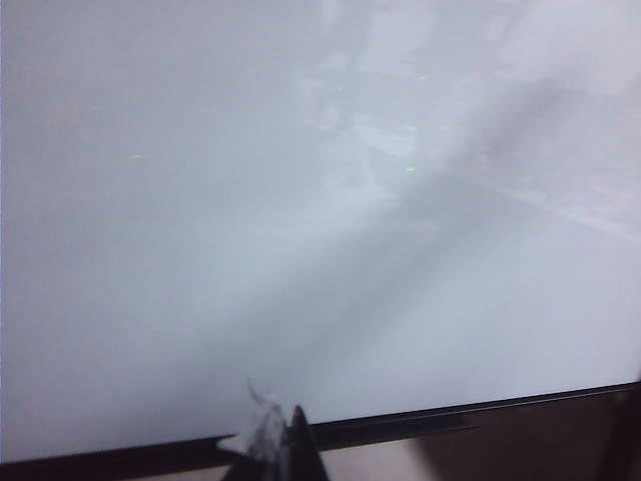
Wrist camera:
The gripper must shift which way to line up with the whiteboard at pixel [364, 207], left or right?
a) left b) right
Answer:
b) right
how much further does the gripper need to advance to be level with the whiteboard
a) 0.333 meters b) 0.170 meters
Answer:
a) 0.333 meters
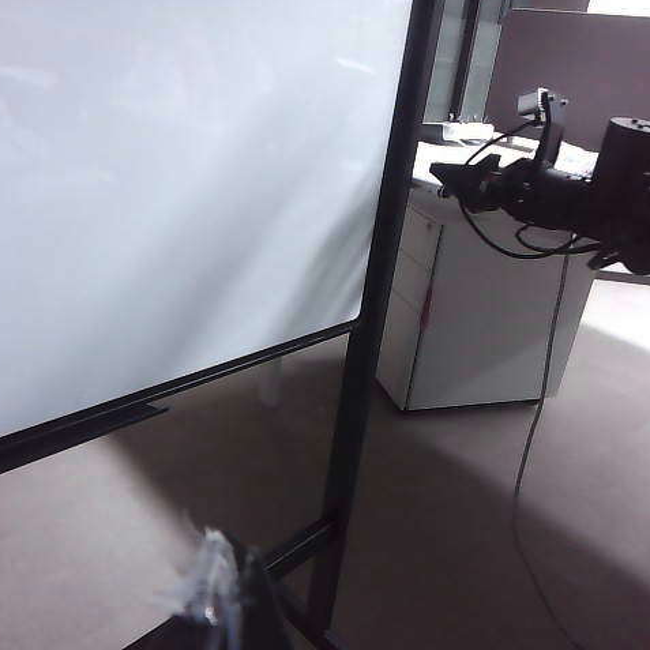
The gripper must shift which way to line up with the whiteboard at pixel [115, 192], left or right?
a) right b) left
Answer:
b) left
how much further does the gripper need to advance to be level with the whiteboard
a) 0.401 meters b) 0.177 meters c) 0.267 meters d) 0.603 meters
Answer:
a) 0.401 meters
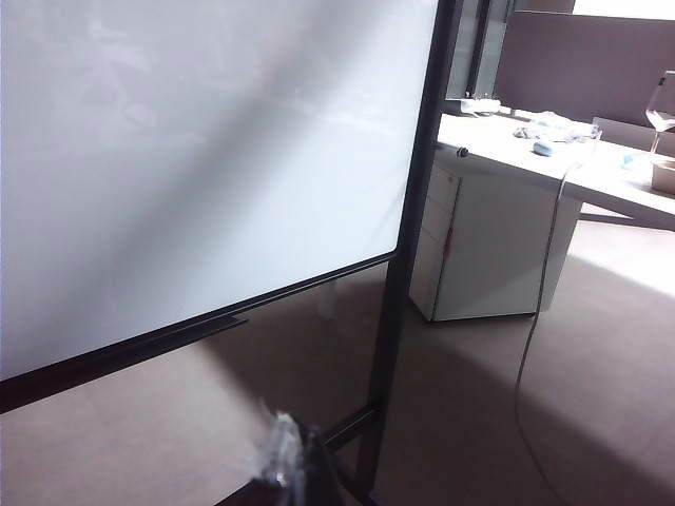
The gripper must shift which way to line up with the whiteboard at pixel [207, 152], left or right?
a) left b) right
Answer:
a) left
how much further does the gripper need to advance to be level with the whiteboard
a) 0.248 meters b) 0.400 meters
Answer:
b) 0.400 meters
